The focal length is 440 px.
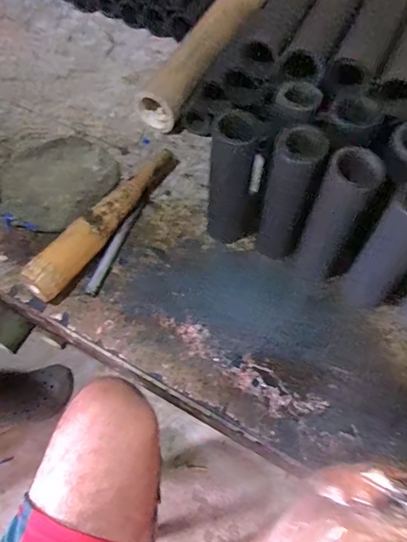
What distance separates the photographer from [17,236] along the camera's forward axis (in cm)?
60.2

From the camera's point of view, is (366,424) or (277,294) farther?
(277,294)

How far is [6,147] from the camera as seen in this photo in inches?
26.47

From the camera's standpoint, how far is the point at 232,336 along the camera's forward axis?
0.545 m

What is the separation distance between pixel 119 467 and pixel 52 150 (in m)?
0.476

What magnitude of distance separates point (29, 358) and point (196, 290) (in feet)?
2.231

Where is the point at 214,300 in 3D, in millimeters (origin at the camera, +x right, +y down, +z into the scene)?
(14, 39, 571)

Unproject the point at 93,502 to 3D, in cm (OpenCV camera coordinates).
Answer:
(-10.6, 22.2, 40.5)

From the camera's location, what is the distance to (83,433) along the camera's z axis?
419 mm

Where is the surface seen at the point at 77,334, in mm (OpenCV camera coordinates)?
(-159, 80, 540)

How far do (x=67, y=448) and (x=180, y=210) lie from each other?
14.17 inches

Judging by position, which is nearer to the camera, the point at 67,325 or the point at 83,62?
the point at 67,325

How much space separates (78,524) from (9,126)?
0.605 meters

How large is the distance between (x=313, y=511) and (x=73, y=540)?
0.258 meters

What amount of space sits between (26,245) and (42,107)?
281mm

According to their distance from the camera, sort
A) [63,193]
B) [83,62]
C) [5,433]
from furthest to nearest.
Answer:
[5,433], [83,62], [63,193]

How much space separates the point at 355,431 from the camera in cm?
48.3

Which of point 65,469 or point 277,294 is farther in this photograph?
point 277,294

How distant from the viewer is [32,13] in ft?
2.916

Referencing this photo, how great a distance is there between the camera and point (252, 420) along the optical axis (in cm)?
48.8

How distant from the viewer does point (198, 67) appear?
688 mm

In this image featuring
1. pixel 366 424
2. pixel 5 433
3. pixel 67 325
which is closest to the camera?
pixel 366 424

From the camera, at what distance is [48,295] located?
1.764ft
